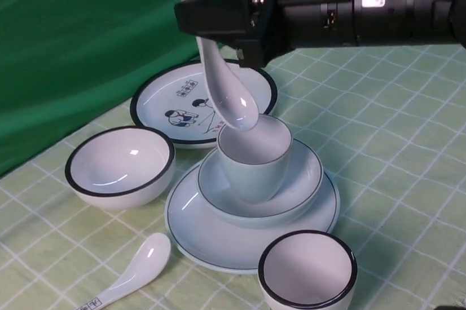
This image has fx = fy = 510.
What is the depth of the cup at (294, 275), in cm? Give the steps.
Real span ≈ 7.7 cm
Edge pixels: (260, 260), (350, 301)
Span in the image = √((350 − 260)² + (301 − 260)²) = 99 px
Depth = focal length × real span / span in the image = 510 × 7.7 / 99 = 39.7 cm
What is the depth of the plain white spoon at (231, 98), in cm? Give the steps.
Real span ≈ 8.4 cm
Edge pixels: (199, 52), (251, 128)
Span in the image = √((251 − 199)² + (128 − 52)²) = 92 px
Depth = focal length × real span / span in the image = 510 × 8.4 / 92 = 46.6 cm
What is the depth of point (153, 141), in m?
0.565
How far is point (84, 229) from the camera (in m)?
0.542
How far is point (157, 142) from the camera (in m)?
0.562
